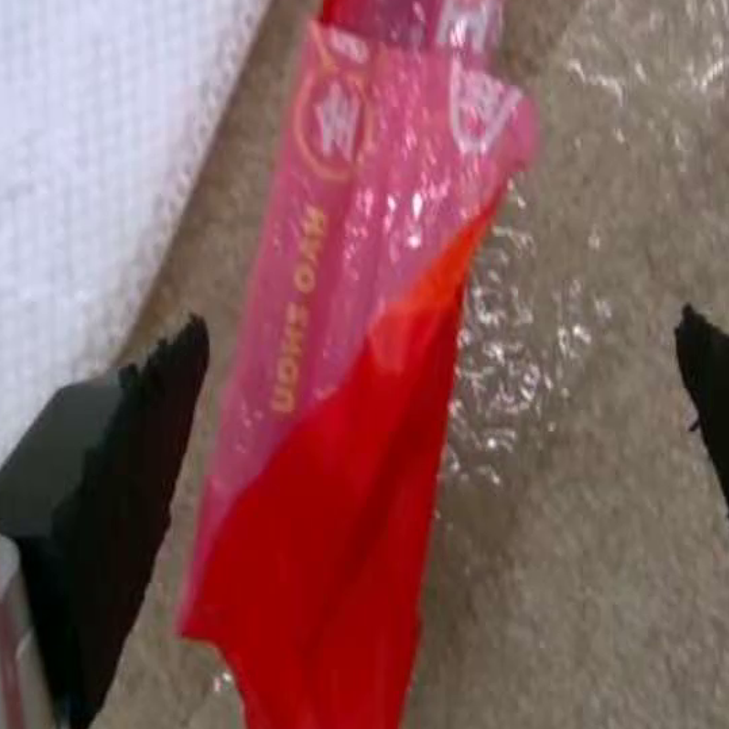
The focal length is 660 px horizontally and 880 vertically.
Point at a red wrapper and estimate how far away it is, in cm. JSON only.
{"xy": [348, 438], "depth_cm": 12.9}
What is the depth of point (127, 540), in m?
0.095
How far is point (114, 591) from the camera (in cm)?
9.1
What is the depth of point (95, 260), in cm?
15.2
